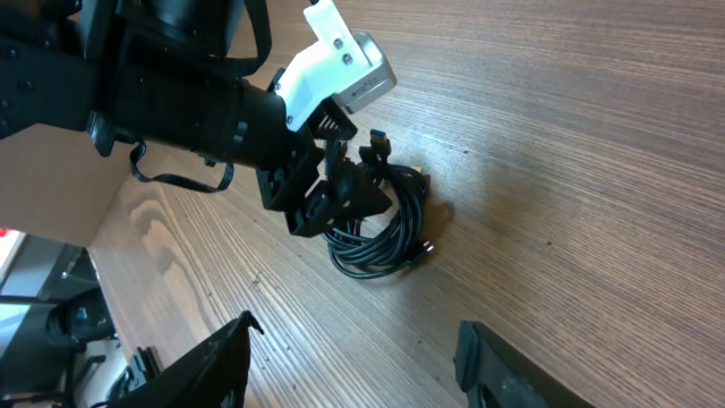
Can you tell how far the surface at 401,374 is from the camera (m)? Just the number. 0.316
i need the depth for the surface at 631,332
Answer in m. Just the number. 0.236
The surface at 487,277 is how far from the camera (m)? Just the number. 0.298
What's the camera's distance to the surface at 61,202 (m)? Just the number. 0.734
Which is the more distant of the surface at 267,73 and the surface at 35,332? surface at 35,332
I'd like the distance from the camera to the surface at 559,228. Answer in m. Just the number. 0.278
